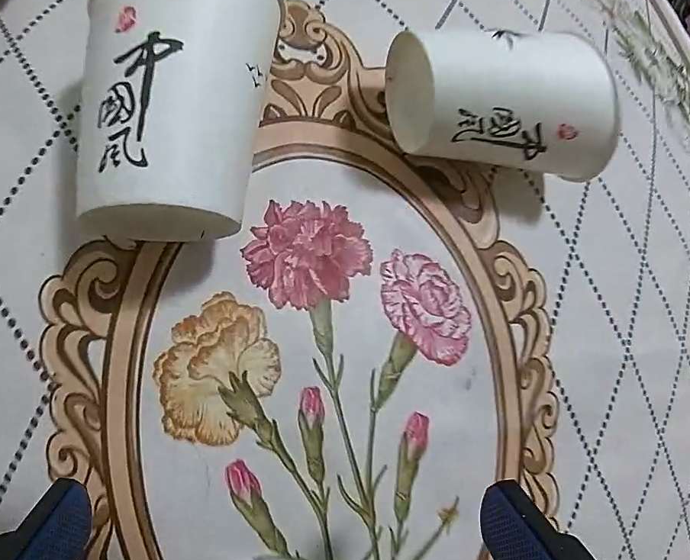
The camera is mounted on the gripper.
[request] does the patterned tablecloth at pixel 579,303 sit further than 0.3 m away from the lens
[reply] No
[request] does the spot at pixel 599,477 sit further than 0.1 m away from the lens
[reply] Yes
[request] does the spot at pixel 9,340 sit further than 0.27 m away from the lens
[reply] No
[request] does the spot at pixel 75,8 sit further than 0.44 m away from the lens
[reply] No
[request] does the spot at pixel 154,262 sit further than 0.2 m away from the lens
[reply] No
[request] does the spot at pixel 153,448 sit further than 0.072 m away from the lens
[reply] Yes
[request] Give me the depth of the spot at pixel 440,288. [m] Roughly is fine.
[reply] The spot at pixel 440,288 is at a depth of 0.20 m.
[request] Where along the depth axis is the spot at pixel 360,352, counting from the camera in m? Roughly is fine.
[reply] The camera is separated from the spot at pixel 360,352 by 0.18 m.
